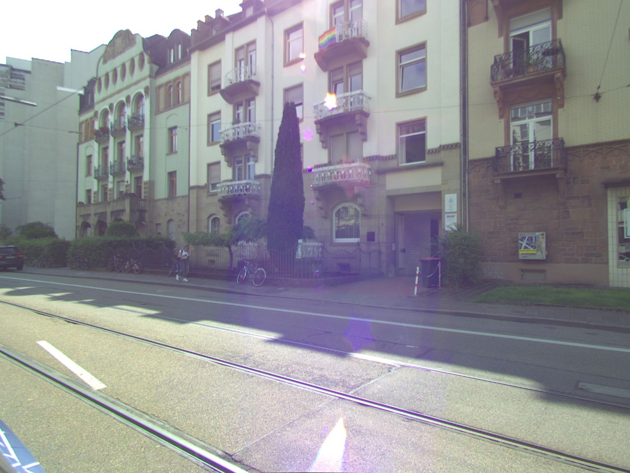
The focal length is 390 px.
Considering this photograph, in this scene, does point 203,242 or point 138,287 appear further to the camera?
point 203,242

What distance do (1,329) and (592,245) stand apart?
17318 millimetres

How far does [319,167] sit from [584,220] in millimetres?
12188

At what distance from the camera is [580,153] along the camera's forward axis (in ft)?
47.6

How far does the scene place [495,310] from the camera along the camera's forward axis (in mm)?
9846

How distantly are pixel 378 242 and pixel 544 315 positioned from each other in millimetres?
10409

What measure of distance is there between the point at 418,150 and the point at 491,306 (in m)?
14.3

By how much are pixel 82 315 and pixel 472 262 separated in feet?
43.5

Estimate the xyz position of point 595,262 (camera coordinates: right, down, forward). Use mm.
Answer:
(10038, 906, 14182)

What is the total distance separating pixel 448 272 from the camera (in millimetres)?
14183

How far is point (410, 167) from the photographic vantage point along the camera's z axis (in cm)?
1814

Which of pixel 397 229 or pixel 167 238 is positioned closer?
pixel 397 229

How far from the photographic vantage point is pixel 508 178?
15364mm

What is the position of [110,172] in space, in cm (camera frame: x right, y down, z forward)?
(-1832, -556, 3493)

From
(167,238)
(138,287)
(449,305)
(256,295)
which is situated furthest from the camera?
(167,238)

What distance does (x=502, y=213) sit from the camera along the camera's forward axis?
1610 cm

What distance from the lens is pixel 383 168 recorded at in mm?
19411

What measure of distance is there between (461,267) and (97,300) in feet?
39.1

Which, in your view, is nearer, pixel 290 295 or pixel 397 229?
pixel 290 295

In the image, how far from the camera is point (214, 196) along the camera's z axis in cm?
2742

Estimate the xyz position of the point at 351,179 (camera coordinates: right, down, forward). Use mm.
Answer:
(1770, -2660, 19042)

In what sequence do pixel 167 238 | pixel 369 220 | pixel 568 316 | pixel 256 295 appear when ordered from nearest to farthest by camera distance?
pixel 568 316 < pixel 256 295 < pixel 369 220 < pixel 167 238

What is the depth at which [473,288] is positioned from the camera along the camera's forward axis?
14.1 metres
